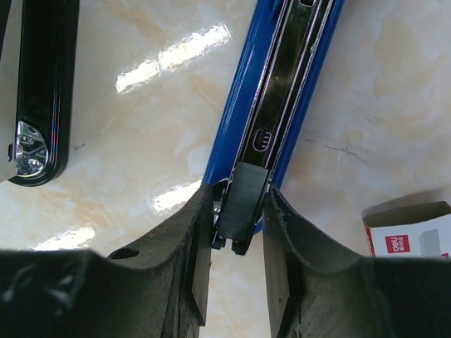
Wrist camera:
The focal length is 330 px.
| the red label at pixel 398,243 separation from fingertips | 0.079 metres |
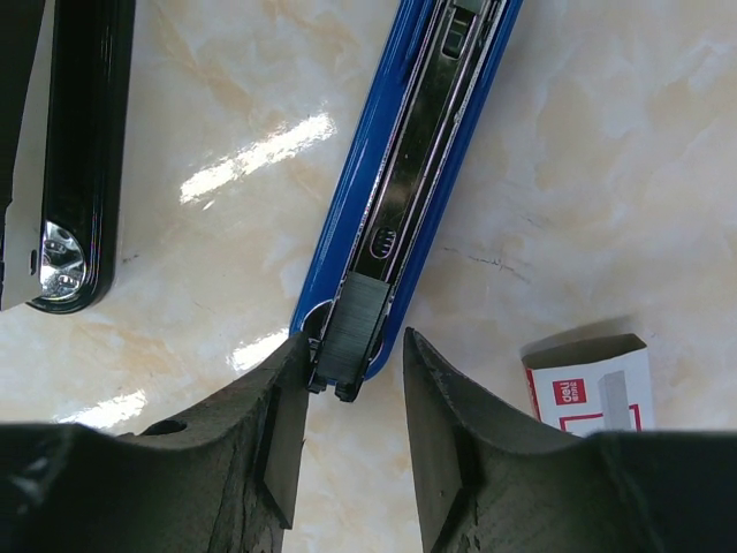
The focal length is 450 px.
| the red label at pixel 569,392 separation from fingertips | 0.076 metres |
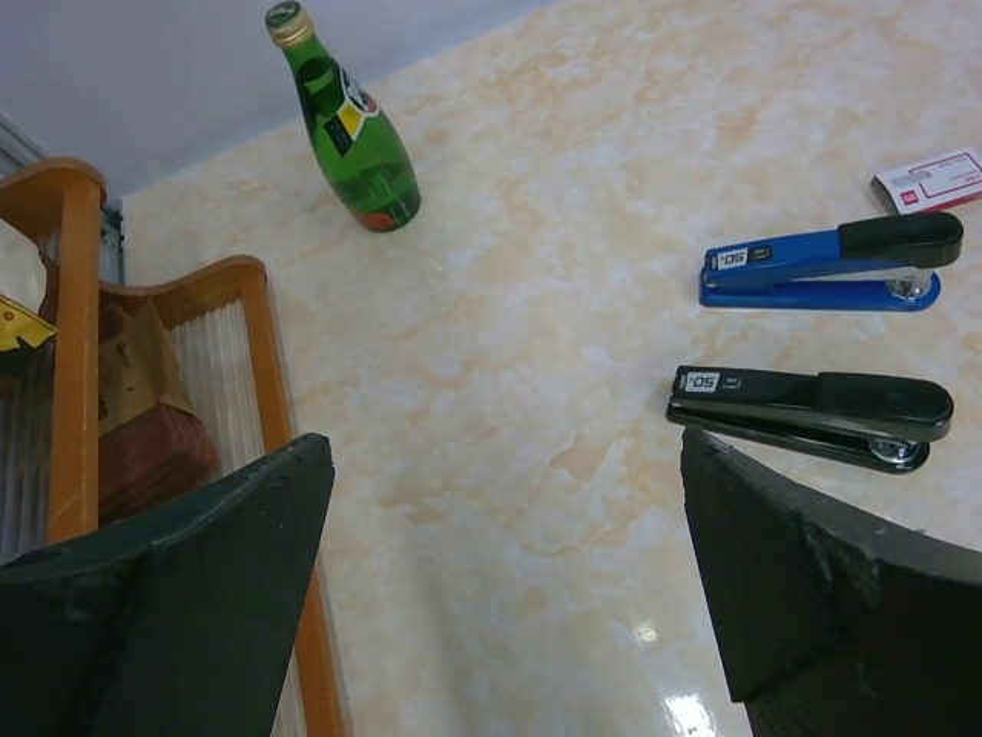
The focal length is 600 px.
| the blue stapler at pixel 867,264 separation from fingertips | 0.329 metres |
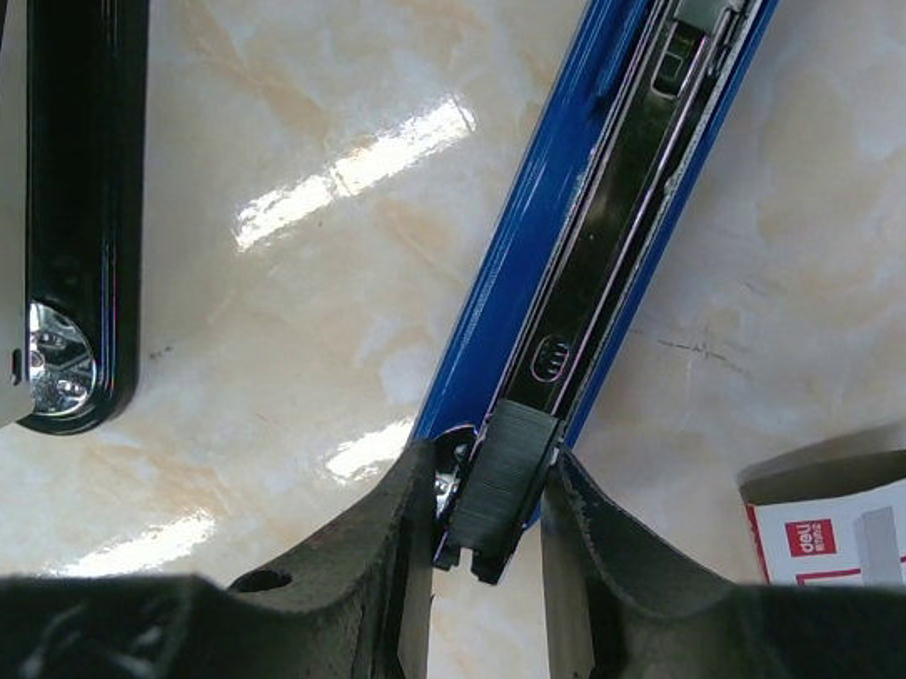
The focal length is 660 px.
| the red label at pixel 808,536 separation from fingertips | 0.075 metres |
